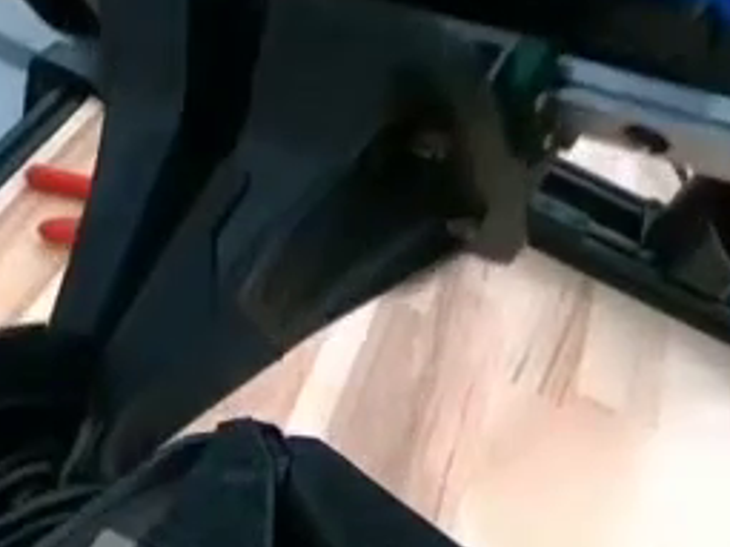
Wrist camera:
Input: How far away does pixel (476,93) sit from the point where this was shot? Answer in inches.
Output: 4.7
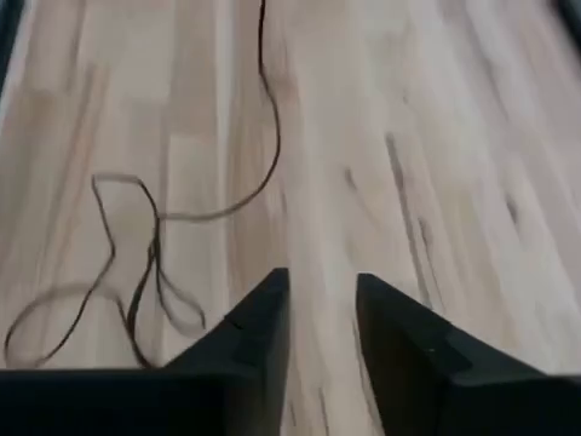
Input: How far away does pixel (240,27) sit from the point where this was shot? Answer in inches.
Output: 17.2
